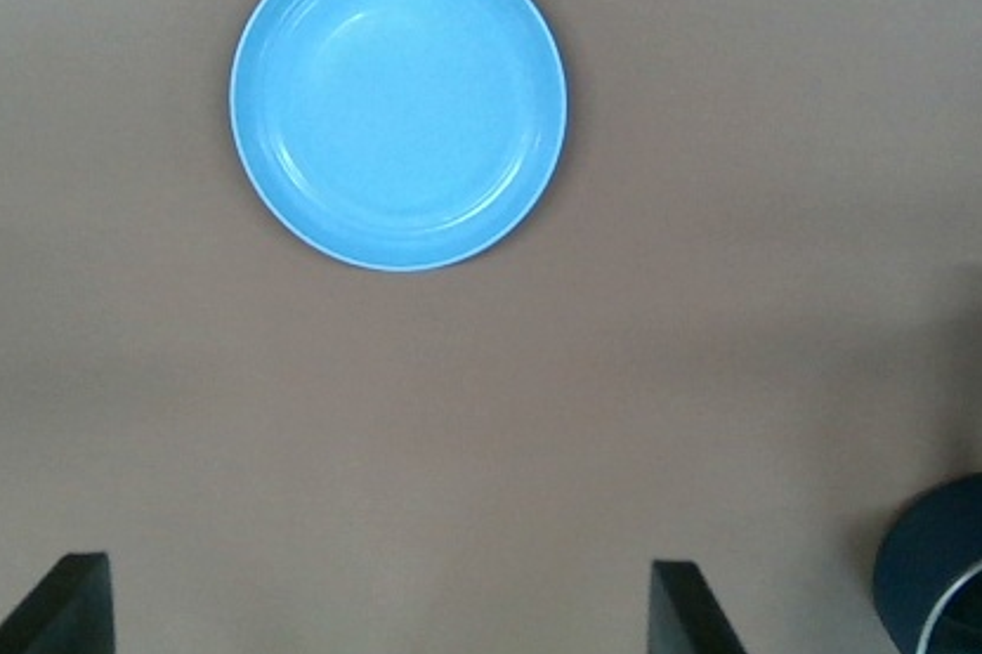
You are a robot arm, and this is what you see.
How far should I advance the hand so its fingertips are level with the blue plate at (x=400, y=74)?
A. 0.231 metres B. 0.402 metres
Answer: B. 0.402 metres
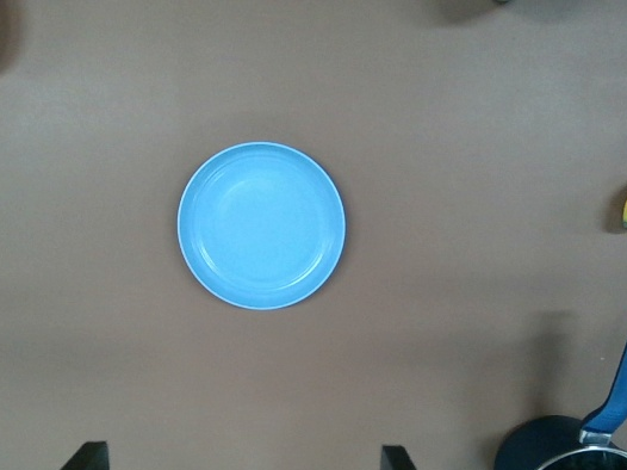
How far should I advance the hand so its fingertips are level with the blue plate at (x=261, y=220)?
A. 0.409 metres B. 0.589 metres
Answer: A. 0.409 metres
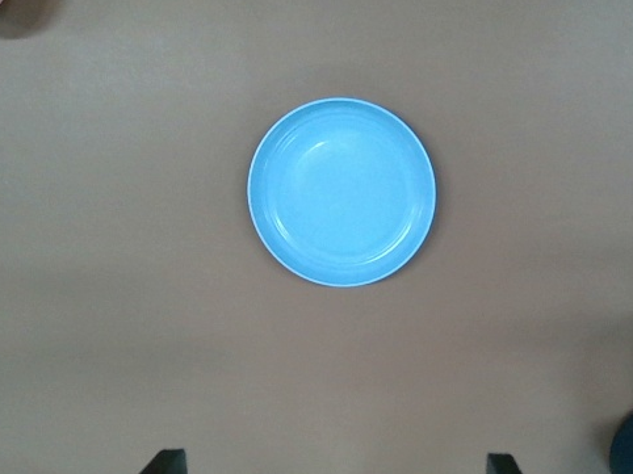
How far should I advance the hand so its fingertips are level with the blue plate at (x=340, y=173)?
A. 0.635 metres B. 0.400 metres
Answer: B. 0.400 metres
